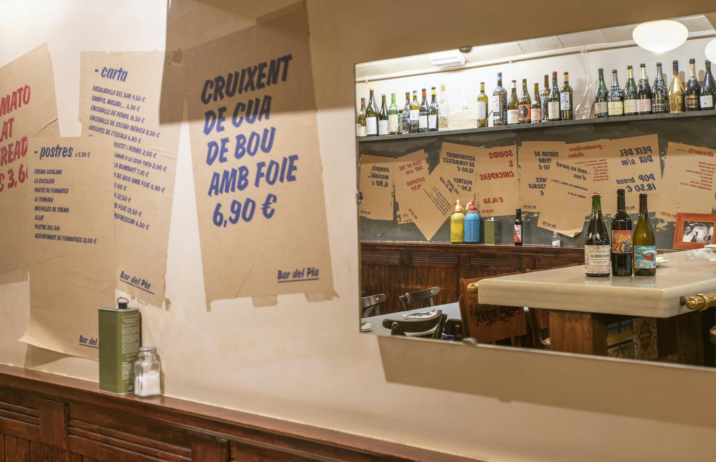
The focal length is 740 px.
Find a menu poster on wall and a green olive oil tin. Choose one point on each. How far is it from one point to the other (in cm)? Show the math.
Menu poster on wall: pixel (259, 162), depth ≈ 145.7 cm
Green olive oil tin: pixel (118, 347), depth ≈ 157.6 cm
Offset across the image ≈ 49.9 cm
Depth offset = 157.6 − 145.7 = 11.9 cm
Distance = √(offset across the image² + depth offset²) = √(49.9² + 11.9²) = 51.3 cm
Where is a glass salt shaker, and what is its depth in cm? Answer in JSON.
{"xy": [147, 373], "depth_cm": 157.1}
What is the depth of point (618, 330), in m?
1.420
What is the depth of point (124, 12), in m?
1.623
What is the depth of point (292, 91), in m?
1.420
